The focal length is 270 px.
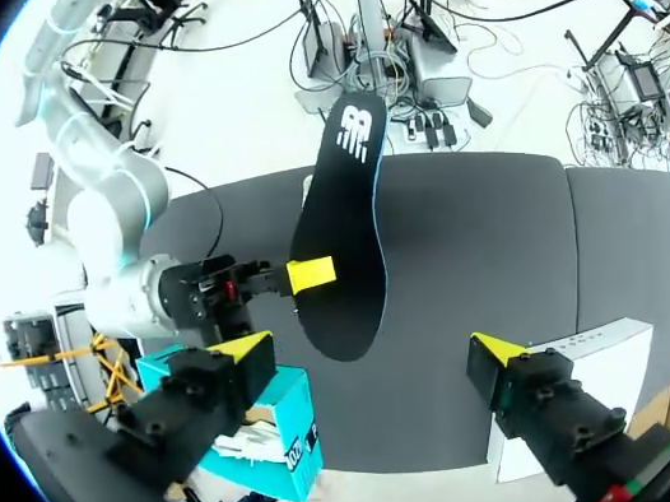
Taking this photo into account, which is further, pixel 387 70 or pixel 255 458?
pixel 387 70

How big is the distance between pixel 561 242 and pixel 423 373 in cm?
37.9

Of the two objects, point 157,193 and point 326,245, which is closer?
point 326,245

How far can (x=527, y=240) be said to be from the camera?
1.344 ft

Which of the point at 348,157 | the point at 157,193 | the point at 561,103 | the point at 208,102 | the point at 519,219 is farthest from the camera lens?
the point at 208,102

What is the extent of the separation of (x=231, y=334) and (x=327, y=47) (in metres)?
1.24

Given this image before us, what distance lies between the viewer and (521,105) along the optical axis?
3.414ft

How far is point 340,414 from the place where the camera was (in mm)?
501

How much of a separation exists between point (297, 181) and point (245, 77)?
60.65 inches

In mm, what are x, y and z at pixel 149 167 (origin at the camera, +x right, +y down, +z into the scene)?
(-274, -116, 309)

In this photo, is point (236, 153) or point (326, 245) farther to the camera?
point (236, 153)

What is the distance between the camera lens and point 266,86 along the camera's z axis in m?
1.44

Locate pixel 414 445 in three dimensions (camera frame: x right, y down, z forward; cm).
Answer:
(15.8, 42.9, 45.6)

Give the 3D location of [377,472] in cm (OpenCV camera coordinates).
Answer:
(8.1, 53.3, 47.7)

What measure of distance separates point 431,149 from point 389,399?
1.00 meters

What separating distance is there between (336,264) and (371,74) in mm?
1211

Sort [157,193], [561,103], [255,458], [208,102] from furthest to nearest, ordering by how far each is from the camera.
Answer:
[208,102] → [561,103] → [255,458] → [157,193]

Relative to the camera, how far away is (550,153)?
1.00 m

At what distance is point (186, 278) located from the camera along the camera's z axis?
221mm

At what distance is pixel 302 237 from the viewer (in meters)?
0.24

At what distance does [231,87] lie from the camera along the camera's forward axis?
153.3cm

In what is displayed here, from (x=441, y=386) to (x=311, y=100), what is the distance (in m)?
1.18

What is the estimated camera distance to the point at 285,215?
1.759 feet
